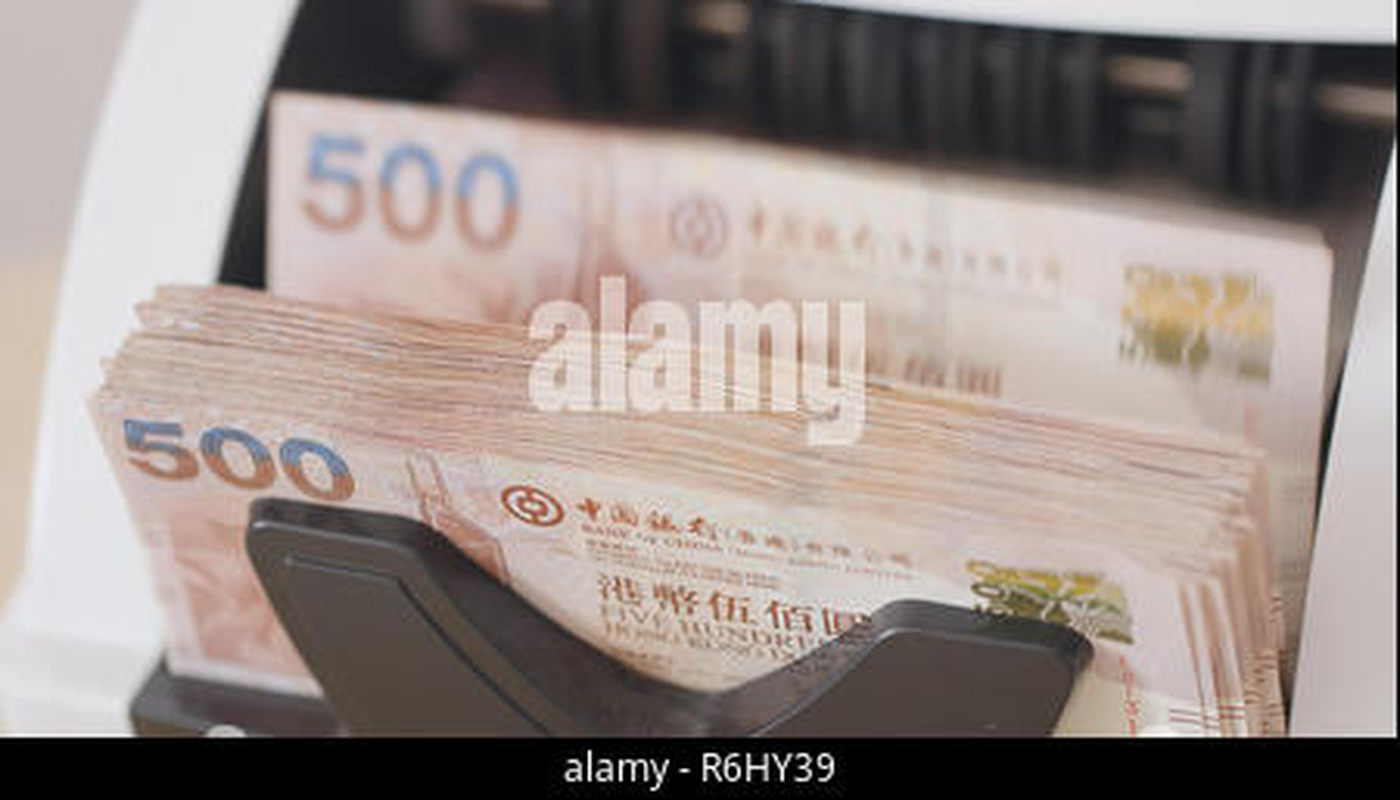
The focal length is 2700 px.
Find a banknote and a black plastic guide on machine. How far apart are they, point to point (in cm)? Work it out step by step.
Banknote: pixel (689, 515), depth ≈ 33.4 cm
Black plastic guide on machine: pixel (552, 680), depth ≈ 36.2 cm
Gap in the image plane ≈ 3.0 cm
Depth gap = 36.2 - 33.4 = 2.8 cm
Straight-line distance = √(gap in the image plane² + depth gap²) = √(3.0² + 2.8²) = 4.1 cm
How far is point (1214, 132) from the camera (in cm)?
40.7
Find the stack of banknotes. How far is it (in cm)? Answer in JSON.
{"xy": [748, 524], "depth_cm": 33.2}
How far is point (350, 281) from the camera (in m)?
0.41
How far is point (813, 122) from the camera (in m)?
0.43
